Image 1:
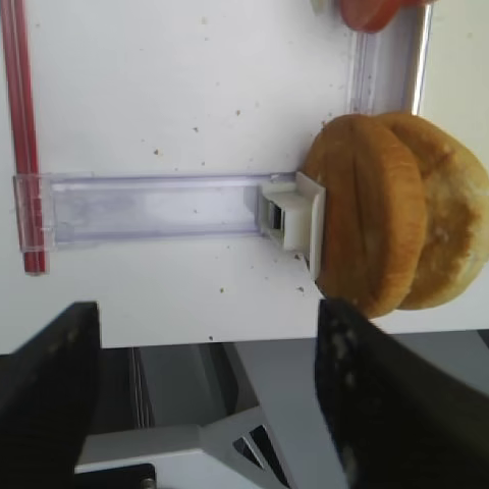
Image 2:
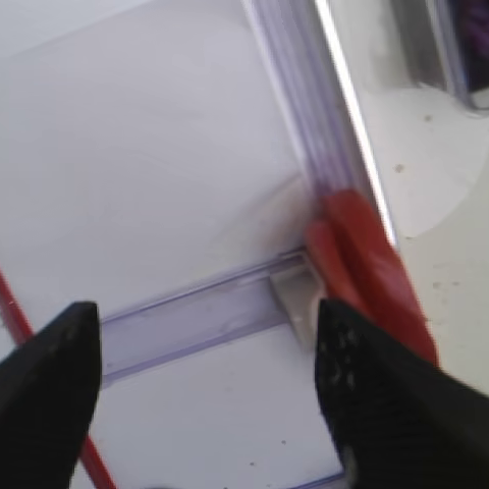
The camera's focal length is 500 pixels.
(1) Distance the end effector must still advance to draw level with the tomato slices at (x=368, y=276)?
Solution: 5.7 centimeters
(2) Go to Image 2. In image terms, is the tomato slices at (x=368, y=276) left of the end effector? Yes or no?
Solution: no
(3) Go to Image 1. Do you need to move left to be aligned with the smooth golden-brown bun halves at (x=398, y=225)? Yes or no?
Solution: no
